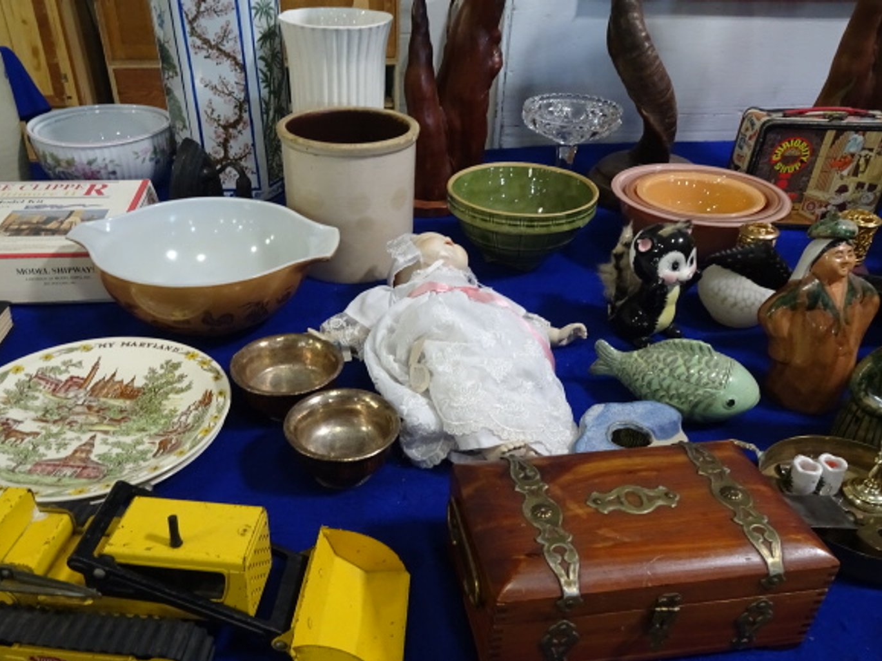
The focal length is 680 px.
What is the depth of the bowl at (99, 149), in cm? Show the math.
Edges: (26, 135), (174, 144)
Actual size ~ 25.8 cm
Size in pixels = sqrt((174 - 26)**2 + (144 - 135)**2) = 148 px
Depth = focal length * actual size / size in pixels = 680 * 25.8 / 148 = 118.5 cm
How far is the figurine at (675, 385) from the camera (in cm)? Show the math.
Edges: (598, 339), (753, 407)
Actual size ~ 17.3 cm
Size in pixels = sqrt((753 - 598)**2 + (407 - 339)**2) = 169 px
Depth = focal length * actual size / size in pixels = 680 * 17.3 / 169 = 69.6 cm
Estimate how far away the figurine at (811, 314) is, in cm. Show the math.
Edges: (849, 239), (779, 403)
Actual size ~ 18.5 cm
Size in pixels = sqrt((849 - 779)**2 + (403 - 239)**2) = 178 px
Depth = focal length * actual size / size in pixels = 680 * 18.5 / 178 = 70.7 cm
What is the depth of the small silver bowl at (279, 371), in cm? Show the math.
Edges: (248, 403), (332, 342)
Actual size ~ 10.6 cm
Size in pixels = sqrt((332 - 248)**2 + (403 - 342)**2) = 104 px
Depth = focal length * actual size / size in pixels = 680 * 10.6 / 104 = 69.3 cm
